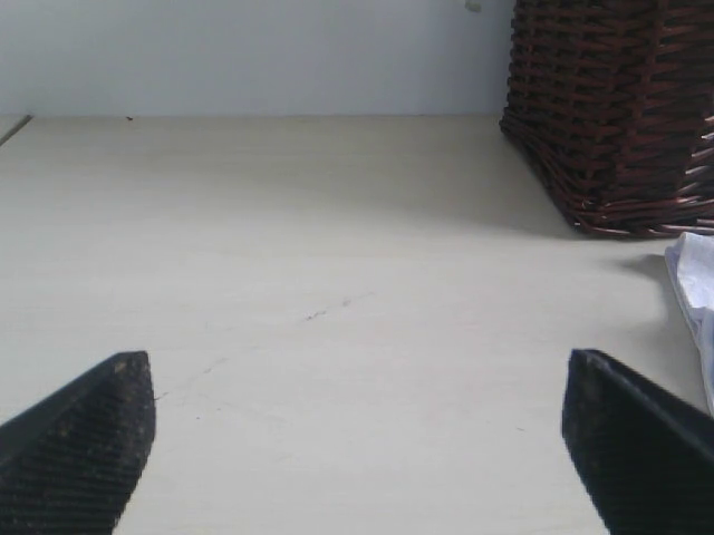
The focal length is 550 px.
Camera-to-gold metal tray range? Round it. no gold metal tray in view
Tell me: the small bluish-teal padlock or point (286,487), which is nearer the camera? small bluish-teal padlock not found
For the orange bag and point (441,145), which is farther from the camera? orange bag not found
